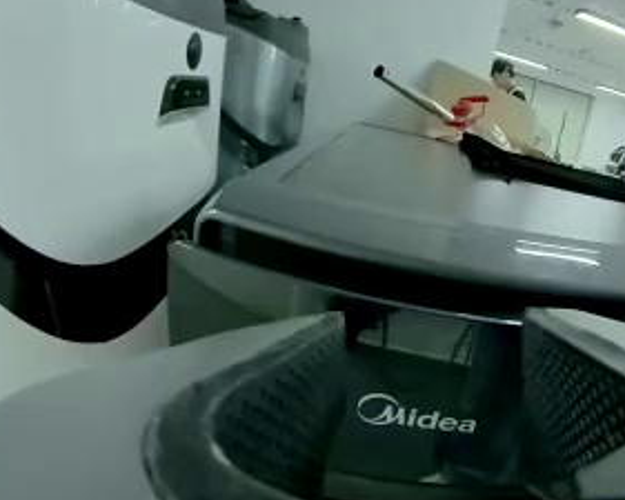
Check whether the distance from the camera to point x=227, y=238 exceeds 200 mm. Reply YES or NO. NO
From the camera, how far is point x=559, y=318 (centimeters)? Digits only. 7.4
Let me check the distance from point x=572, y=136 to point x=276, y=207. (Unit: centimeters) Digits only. 502.8
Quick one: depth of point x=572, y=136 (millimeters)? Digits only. 3464
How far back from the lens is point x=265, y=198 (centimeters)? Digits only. 16.6
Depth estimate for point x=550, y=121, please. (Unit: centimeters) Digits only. 343.9
